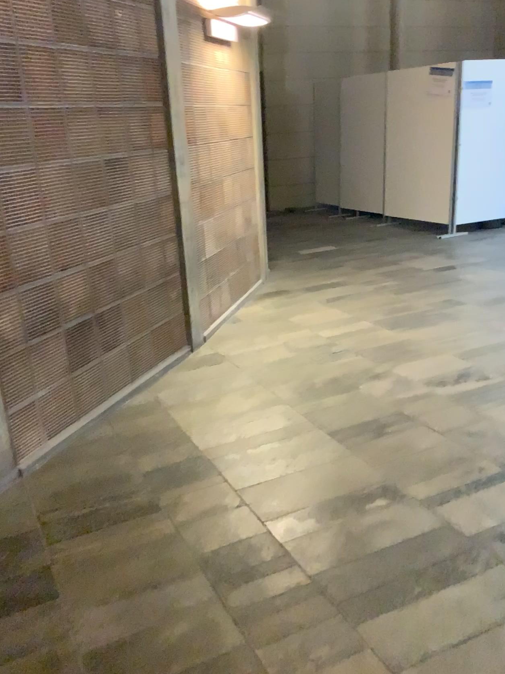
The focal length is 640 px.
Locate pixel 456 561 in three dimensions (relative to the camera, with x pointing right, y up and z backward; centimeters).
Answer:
(69, -76, -218)

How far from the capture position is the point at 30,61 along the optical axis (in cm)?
277

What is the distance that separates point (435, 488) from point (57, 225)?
80.8 inches

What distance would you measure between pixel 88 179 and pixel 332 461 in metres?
1.81

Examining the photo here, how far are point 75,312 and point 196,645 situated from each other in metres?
1.81

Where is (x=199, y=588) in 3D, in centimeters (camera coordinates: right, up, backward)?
(-17, -83, -212)

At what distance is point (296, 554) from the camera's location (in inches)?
89.1

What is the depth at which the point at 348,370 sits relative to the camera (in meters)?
3.88

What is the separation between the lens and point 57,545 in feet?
7.80

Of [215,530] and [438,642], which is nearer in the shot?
[438,642]

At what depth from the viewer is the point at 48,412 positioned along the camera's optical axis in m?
3.05

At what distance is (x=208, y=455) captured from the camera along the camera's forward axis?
299 cm

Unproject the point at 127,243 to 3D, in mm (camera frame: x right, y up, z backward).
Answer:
(-694, 518, -3569)

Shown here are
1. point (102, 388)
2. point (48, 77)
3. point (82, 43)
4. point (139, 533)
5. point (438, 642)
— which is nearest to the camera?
point (438, 642)

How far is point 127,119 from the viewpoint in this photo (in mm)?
3473

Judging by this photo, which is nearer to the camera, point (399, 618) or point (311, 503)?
point (399, 618)

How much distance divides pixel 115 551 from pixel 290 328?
263cm

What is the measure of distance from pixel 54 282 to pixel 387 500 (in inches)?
70.4

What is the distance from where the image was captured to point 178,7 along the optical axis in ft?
13.2

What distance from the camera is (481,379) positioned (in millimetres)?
3644

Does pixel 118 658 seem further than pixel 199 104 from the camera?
No

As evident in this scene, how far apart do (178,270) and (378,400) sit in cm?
156

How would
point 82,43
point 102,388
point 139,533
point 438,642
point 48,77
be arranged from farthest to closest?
point 102,388 > point 82,43 > point 48,77 > point 139,533 > point 438,642
